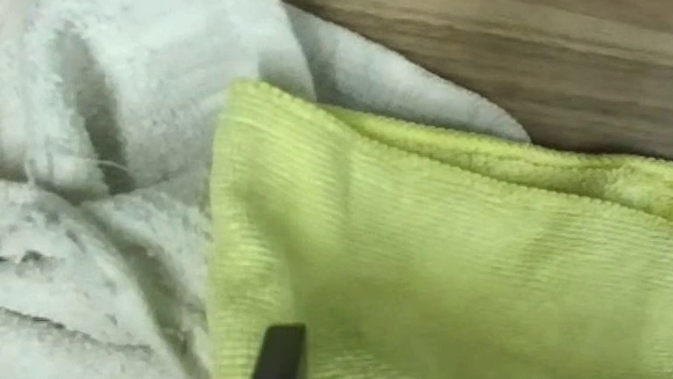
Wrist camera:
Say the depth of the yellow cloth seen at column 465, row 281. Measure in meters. 0.230 meters from the camera.
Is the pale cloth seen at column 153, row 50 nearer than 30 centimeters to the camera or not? yep
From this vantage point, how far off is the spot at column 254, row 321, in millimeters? That's 187 millimeters.
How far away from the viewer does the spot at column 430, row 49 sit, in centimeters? 24.2 centimeters, roughly.
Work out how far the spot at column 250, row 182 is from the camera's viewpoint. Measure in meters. Roughly 0.203 meters.
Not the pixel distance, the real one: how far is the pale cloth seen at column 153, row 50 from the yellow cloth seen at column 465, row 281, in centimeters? approx 10.1 centimeters
